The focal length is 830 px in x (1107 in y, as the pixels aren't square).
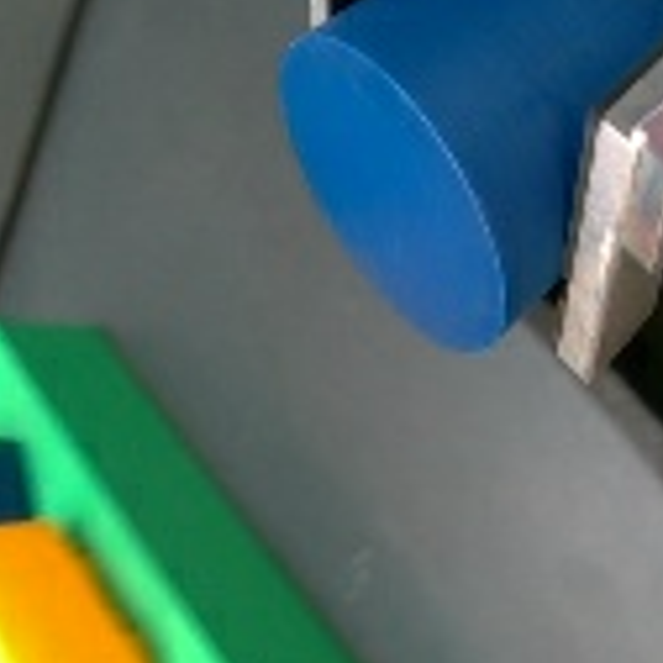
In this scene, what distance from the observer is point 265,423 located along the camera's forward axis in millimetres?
313

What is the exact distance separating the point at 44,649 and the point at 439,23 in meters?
0.185

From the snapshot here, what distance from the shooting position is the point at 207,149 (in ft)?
1.106

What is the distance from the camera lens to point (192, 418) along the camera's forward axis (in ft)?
1.109

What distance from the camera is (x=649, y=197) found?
10.7 centimetres

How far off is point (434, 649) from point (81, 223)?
22.3 cm

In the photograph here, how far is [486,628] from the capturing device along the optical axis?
0.826 feet

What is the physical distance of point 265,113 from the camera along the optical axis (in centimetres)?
31.8

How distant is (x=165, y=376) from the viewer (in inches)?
13.72

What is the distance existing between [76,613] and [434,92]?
0.632 feet

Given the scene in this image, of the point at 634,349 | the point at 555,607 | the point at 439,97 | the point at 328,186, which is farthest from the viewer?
the point at 555,607

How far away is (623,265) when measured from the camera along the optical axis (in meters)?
0.119

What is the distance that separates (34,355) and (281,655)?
141 mm

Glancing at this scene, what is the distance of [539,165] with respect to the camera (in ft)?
0.408

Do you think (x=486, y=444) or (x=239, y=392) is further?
(x=239, y=392)

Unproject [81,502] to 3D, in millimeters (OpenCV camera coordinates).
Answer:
(-87, 45, 298)

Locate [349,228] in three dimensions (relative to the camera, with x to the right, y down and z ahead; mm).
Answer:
(4, -14, 157)

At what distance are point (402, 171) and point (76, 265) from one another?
0.287 m

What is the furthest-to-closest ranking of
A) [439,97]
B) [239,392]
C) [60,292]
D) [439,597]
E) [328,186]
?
[60,292] > [239,392] > [439,597] > [328,186] > [439,97]

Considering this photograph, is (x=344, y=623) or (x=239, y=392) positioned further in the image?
(x=239, y=392)

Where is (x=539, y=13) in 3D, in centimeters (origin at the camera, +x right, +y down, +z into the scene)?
(3.4, -3.9, 13.1)

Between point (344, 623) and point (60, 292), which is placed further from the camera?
point (60, 292)

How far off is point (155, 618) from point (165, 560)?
0.048ft
